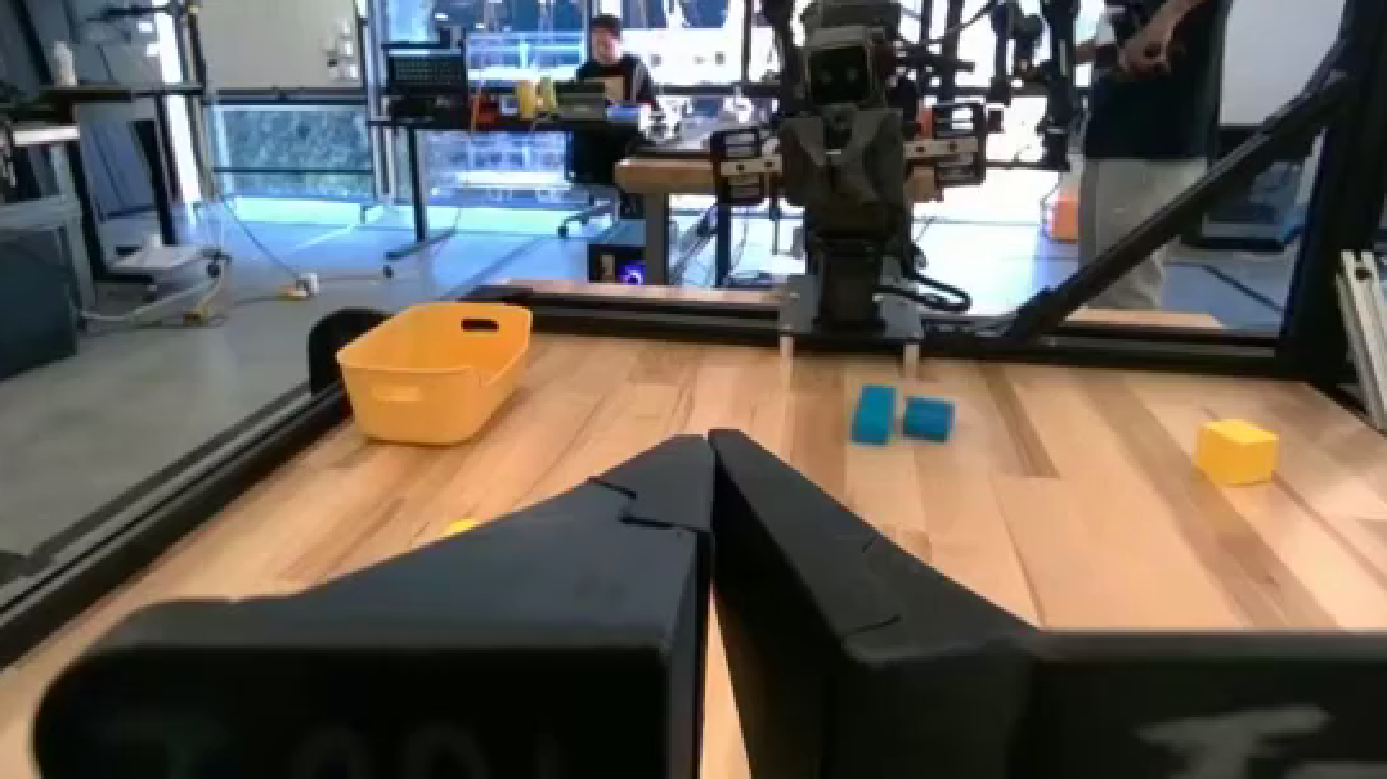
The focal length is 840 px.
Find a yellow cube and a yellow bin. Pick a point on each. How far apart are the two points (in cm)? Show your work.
Yellow cube: pixel (1236, 458), depth: about 50.1 cm
Yellow bin: pixel (413, 397), depth: about 55.3 cm
Gap across the image: about 51.2 cm
Depth gap = 55.3 - 50.1 = 5.2 cm
Distance = sqrt(gap across the image^2 + depth gap^2) = sqrt(51.2^2 + 5.2^2) = 51.5 cm
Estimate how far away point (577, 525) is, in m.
0.073
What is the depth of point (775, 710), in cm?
7.3
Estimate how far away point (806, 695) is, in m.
0.065
